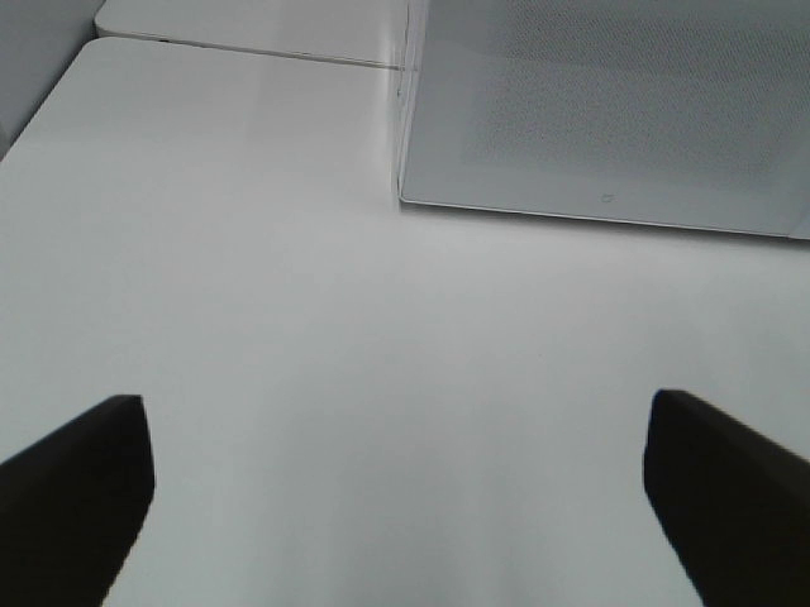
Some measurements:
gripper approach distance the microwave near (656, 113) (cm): 34.3
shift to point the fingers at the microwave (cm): right 18.0, up 2.3
